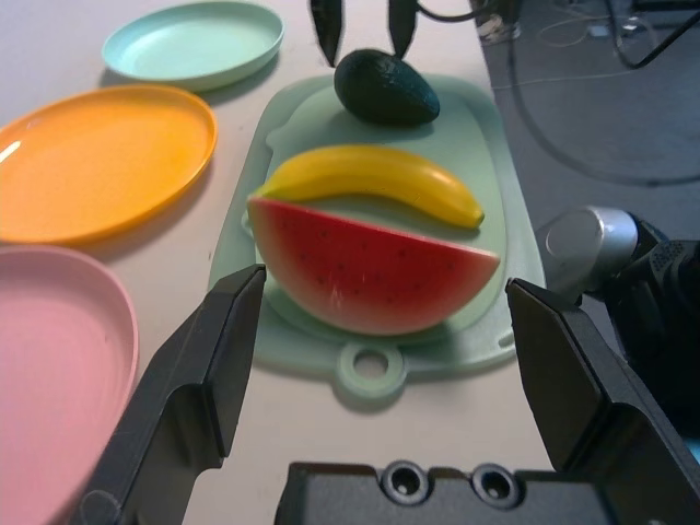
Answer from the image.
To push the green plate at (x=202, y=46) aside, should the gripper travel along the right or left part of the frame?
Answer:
left
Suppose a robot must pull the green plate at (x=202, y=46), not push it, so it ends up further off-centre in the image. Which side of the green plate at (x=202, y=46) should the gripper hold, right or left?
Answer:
left
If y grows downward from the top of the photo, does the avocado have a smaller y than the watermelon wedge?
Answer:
yes
